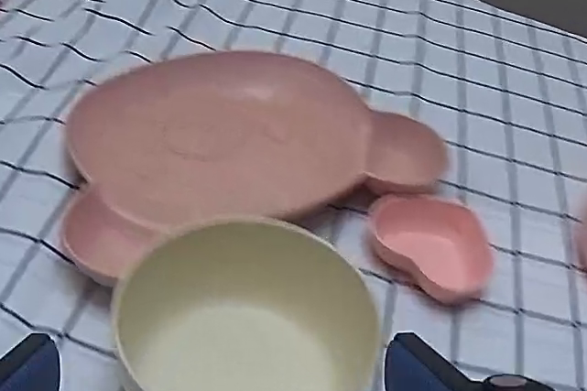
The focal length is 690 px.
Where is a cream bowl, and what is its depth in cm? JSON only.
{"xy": [245, 351], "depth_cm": 33.3}
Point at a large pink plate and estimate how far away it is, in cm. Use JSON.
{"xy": [222, 139], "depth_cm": 45.1}
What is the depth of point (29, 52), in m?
0.508
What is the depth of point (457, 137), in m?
0.484
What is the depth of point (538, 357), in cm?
34.1
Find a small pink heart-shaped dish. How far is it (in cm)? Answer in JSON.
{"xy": [433, 244], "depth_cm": 39.6}
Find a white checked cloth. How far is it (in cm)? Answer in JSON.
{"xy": [415, 48], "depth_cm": 57.5}
